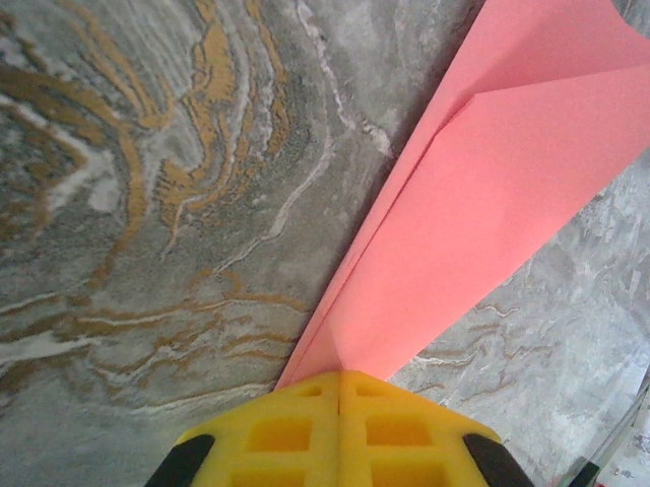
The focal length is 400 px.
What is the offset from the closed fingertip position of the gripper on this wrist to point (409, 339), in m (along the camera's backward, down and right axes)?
(-0.009, -0.011, 0.019)

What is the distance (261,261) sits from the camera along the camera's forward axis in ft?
0.231

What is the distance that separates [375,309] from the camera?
3.59 inches

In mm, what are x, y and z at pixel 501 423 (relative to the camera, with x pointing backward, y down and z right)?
(-183, 83, 79)

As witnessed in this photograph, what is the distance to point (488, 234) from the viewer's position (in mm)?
102

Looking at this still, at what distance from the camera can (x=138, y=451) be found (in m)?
0.066

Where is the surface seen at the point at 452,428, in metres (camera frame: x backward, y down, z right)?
(-0.063, 0.030, 0.020)

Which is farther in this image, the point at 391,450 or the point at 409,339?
the point at 409,339

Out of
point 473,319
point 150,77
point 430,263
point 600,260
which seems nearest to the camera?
point 150,77

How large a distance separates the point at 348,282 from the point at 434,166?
0.032 metres

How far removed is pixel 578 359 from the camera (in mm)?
240

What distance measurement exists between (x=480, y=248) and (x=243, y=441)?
0.072 metres

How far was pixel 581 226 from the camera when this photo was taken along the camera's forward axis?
0.567 ft

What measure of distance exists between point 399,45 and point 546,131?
5.5cm

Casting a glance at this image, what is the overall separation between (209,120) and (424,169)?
0.157 feet

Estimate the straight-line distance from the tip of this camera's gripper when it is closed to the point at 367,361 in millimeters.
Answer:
11

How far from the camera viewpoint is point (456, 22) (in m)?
0.084

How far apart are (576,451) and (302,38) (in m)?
0.404

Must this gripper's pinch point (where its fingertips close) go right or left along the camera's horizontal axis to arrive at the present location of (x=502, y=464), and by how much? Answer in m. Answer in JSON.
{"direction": "right", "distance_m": 0.022}

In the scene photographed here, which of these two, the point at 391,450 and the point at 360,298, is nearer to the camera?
the point at 391,450

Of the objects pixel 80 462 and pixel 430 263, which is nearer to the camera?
pixel 80 462

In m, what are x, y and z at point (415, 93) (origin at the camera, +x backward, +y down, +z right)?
(-0.083, -0.031, 0.018)

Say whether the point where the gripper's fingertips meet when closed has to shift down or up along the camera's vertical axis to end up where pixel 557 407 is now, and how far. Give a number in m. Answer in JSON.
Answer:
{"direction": "down", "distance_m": 0.065}

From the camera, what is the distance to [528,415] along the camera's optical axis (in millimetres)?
208

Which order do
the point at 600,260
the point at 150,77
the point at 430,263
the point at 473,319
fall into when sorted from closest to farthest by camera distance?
the point at 150,77 < the point at 430,263 < the point at 473,319 < the point at 600,260

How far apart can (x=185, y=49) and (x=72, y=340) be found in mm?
42

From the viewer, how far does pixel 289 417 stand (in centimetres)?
7.0
